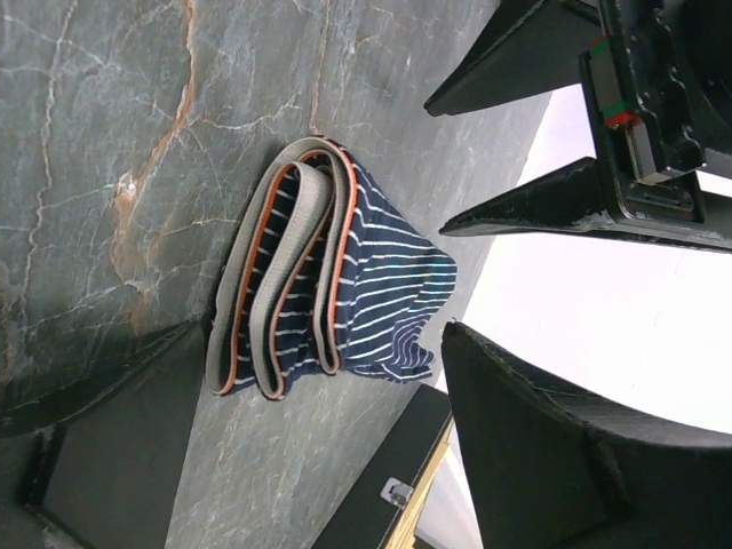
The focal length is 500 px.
Looking at point (506, 455) and point (456, 248), the one further back is point (456, 248).
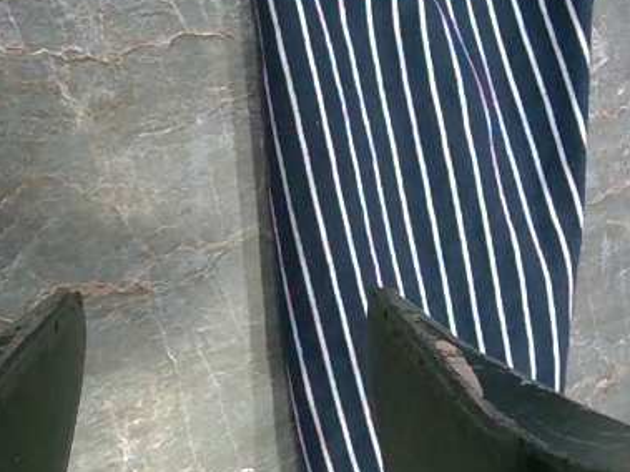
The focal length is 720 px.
Looking at point (10, 62) and point (394, 125), the one further back is point (394, 125).
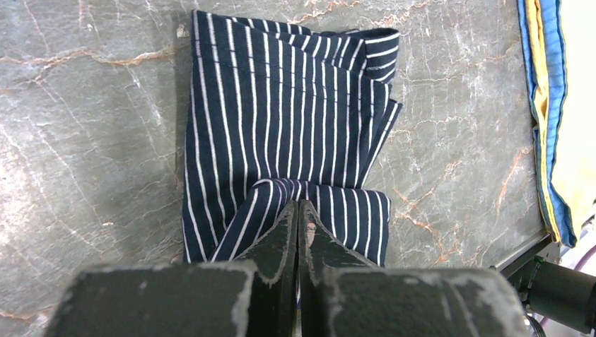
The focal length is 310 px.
Looking at point (496, 32) and point (365, 92), the one further back is point (496, 32).
